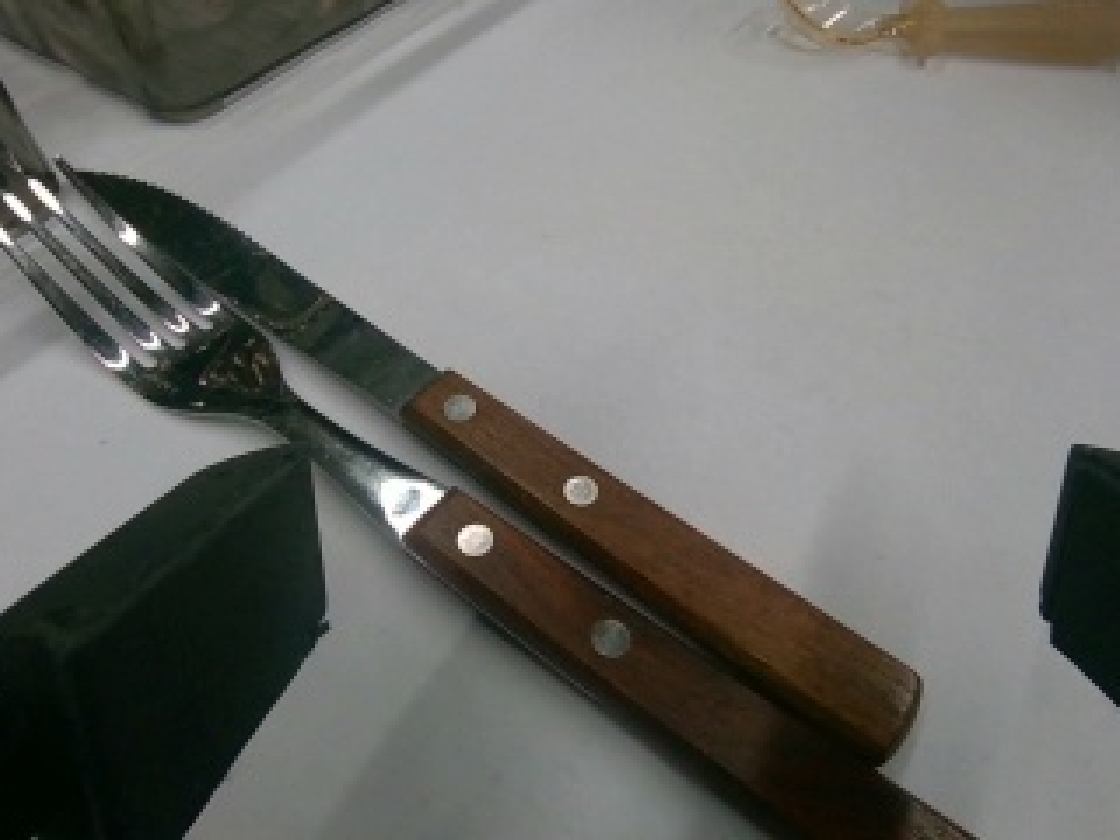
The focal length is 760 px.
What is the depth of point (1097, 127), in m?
0.234
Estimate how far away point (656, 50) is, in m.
0.234
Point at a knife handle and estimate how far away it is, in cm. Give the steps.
Position in the image: (806, 656)
Opposite edges: (416, 399), (908, 727)
Apparent span = sqrt((908 - 416)^2 + (727 - 399)^2) = 591 px
Physical span: about 9.7 cm
Depth = focal length * physical span / apparent span = 760 * 9.7 / 591 = 12.5 cm
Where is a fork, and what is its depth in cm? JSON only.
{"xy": [194, 358], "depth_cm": 14.5}
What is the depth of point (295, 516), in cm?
7.6
